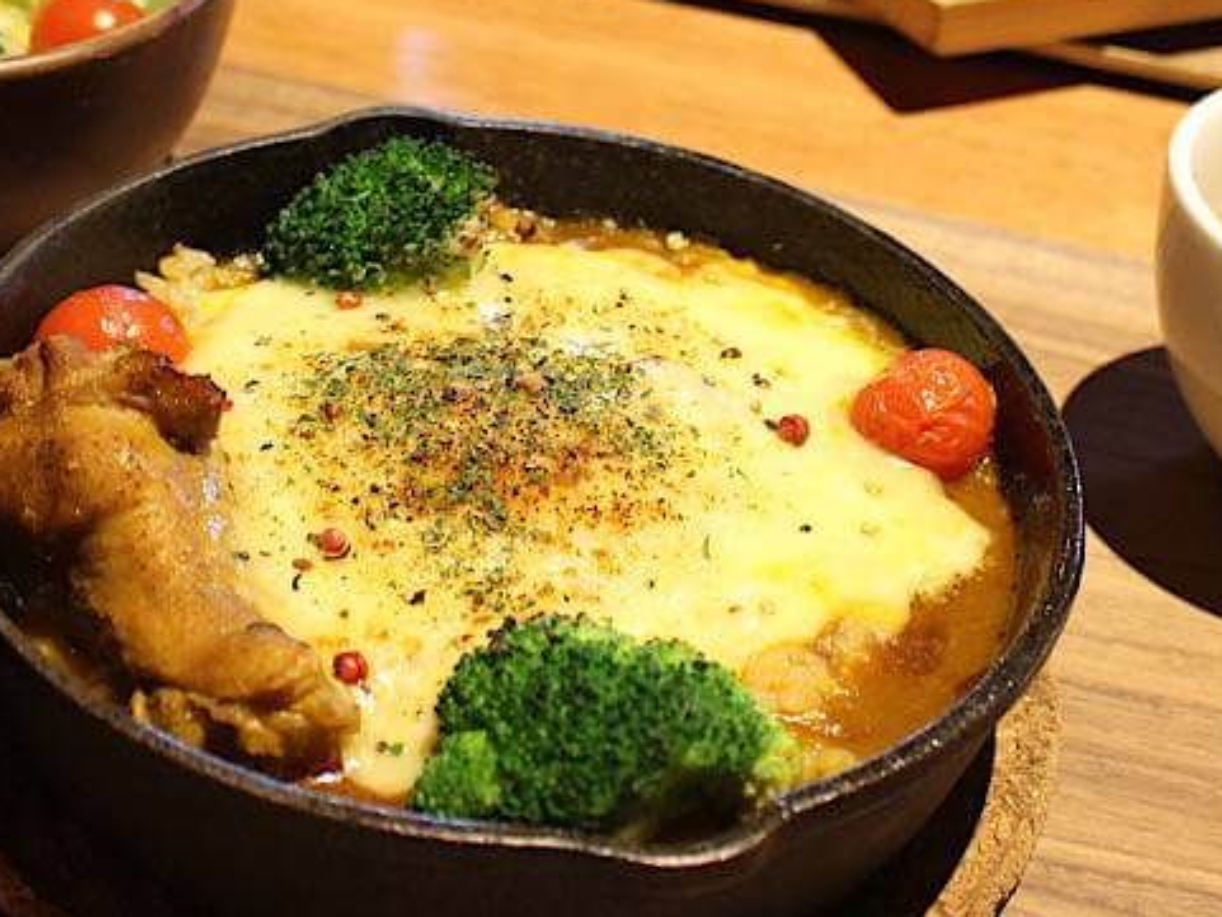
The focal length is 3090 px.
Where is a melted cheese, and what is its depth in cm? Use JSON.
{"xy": [560, 463], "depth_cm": 48.5}
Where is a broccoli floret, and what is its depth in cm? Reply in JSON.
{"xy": [600, 732], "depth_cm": 41.8}
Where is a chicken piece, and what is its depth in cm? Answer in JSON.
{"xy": [141, 542], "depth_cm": 43.9}
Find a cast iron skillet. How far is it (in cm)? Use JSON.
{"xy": [456, 862], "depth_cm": 40.0}
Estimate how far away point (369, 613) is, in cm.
45.8
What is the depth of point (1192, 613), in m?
0.521
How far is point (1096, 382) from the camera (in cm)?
57.5
